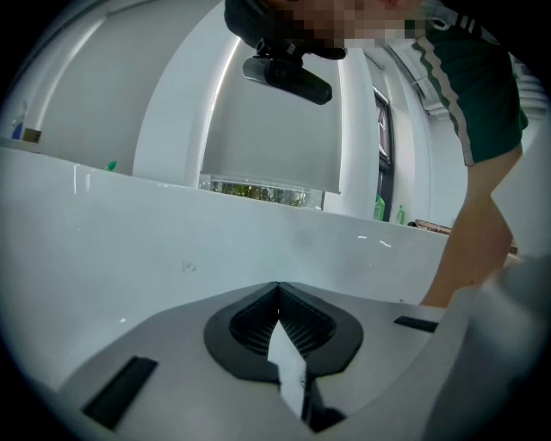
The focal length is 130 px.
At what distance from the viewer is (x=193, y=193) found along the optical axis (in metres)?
0.281

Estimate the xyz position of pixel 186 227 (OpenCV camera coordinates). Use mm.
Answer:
(-223, 19, 288)

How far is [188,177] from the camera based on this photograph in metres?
0.388

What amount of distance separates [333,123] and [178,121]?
0.768 metres

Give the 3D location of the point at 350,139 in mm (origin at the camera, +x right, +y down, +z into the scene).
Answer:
(430, -466, 617)

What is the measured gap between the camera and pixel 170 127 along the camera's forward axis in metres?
0.304

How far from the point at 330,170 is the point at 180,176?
0.694 metres

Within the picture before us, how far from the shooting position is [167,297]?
0.278m

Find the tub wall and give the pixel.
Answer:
[171, 251]

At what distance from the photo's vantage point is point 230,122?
49.0 centimetres

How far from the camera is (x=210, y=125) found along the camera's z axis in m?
0.468

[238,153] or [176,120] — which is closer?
[176,120]

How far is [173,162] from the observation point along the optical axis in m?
0.333

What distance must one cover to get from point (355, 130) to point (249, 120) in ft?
1.896

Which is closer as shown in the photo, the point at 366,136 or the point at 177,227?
the point at 177,227

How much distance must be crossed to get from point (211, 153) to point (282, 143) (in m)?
0.331

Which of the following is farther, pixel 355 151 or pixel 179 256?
pixel 355 151

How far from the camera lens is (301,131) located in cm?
58.6
